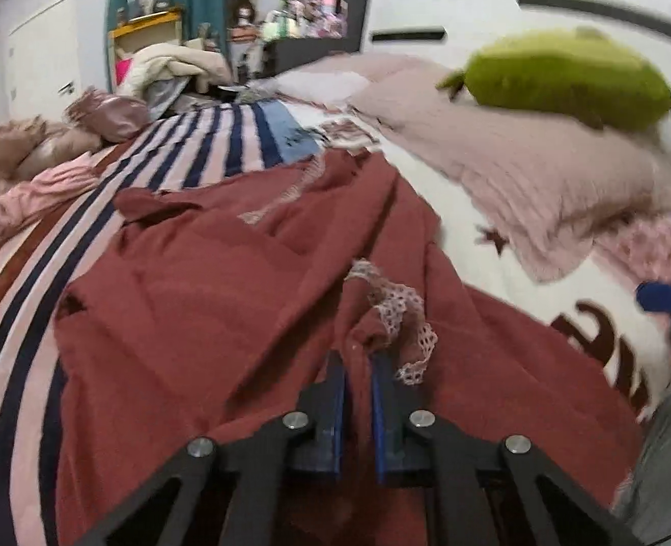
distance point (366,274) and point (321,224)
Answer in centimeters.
Roughly 12.3 centimeters.
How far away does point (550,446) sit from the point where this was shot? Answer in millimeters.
It's about 106 millimeters away.
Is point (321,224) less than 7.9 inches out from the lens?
no
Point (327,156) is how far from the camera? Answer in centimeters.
Around 33.3 centimeters.
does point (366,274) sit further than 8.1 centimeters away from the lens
yes
